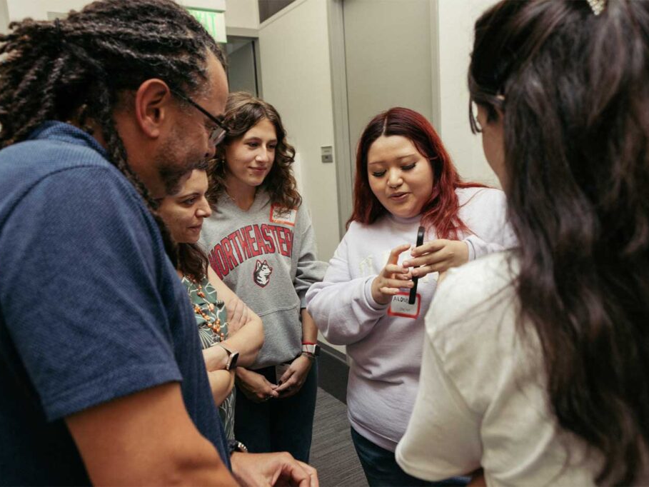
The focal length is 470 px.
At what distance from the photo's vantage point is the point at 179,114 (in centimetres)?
76

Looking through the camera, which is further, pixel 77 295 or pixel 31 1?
pixel 31 1

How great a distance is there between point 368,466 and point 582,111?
1.18 m

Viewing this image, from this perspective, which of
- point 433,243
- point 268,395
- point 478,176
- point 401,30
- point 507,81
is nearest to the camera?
point 507,81

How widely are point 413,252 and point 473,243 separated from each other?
7.3 inches

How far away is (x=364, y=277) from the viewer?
1.43 m

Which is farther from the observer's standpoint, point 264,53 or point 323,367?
point 264,53

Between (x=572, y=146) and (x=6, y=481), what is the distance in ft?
2.55

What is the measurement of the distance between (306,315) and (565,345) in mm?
1379

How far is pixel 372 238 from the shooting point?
1.50m

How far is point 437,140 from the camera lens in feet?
4.75

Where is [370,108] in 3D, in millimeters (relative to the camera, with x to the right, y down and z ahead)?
(293, -847, 2939)

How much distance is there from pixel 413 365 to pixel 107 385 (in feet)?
3.11

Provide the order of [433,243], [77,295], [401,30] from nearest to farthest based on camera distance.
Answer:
[77,295], [433,243], [401,30]

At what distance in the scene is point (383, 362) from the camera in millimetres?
1325

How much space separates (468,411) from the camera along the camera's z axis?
592mm

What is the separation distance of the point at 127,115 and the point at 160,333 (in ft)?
1.19

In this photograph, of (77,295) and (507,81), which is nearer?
(77,295)

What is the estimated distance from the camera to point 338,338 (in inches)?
55.0

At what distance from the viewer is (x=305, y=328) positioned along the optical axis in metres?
1.82

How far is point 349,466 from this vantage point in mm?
2371

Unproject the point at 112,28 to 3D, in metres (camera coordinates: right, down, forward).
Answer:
(-0.32, -0.33, 0.71)

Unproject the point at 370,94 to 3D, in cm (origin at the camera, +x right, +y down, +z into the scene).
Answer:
(29, -93, 292)
